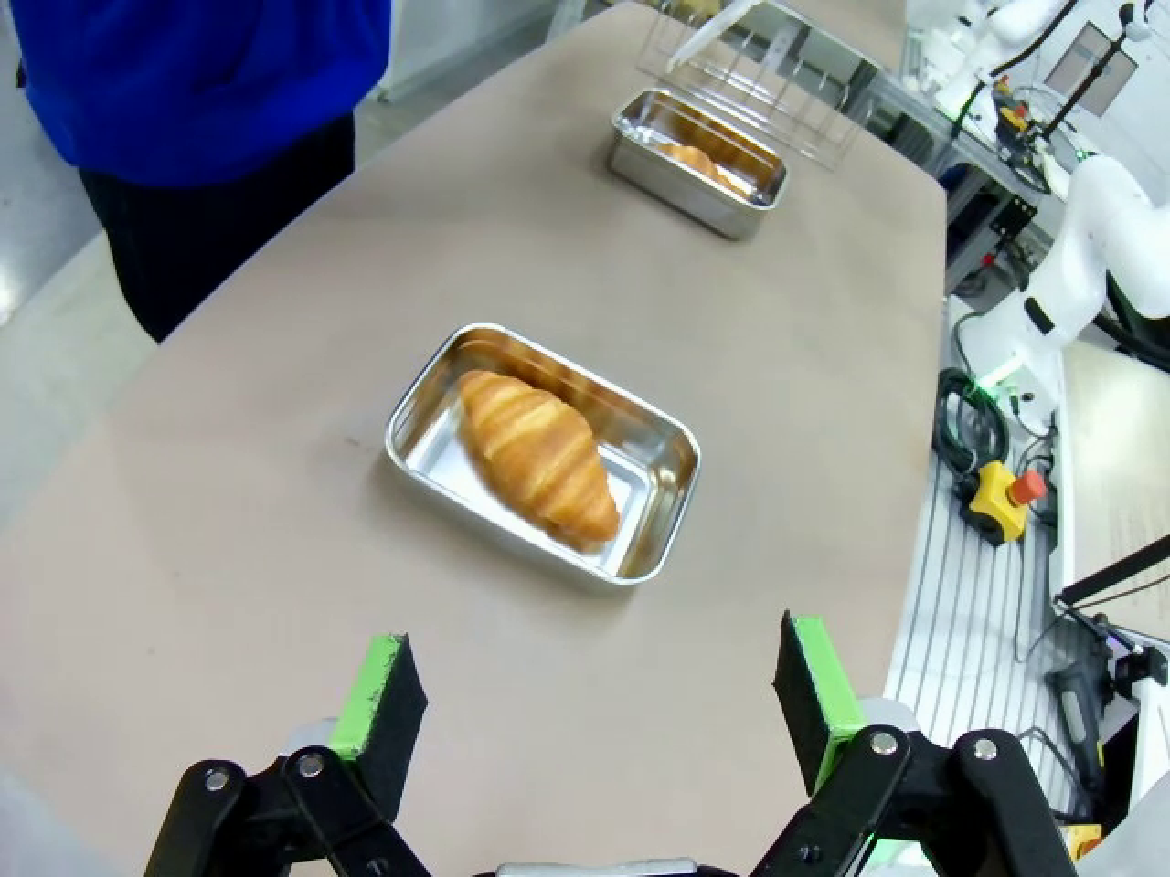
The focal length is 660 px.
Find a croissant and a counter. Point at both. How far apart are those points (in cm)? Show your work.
Croissant: at (534, 454), depth: about 41.5 cm
Counter: at (220, 530), depth: about 36.9 cm
Gap across the image: about 20.1 cm
Depth gap = 41.5 - 36.9 = 4.6 cm
Total distance = sqrt(gap across the image^2 + depth gap^2) = sqrt(20.1^2 + 4.6^2) = 20.6 cm
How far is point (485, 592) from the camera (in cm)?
40.3
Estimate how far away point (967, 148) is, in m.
1.554
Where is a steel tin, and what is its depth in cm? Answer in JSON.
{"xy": [509, 519], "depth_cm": 42.9}
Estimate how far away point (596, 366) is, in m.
0.516
